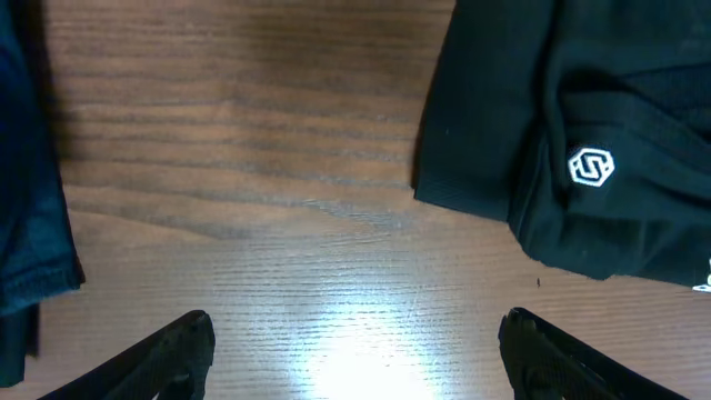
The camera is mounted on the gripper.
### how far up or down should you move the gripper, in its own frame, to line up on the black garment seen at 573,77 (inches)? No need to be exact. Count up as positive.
2

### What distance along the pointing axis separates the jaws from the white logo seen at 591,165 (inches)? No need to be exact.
3

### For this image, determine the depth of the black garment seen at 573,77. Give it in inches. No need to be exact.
7

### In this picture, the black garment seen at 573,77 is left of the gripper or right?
right

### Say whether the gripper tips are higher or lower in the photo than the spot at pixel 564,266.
lower

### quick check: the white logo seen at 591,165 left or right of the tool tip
right

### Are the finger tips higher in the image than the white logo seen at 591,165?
no

